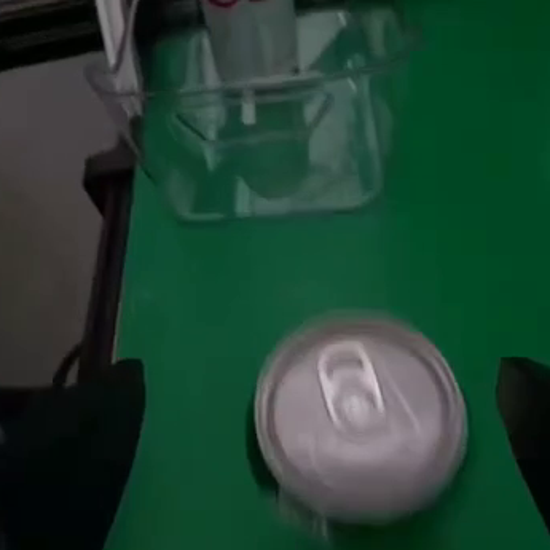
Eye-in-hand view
Prompt: For alignment with the can at (251, 24), would you move the gripper left or right?
A. right
B. left
Response: B

Prompt: if the hand moves 41 centimeters straight ahead, does it still fall short of the can at (251, 24)
A. Yes
B. No
Response: B

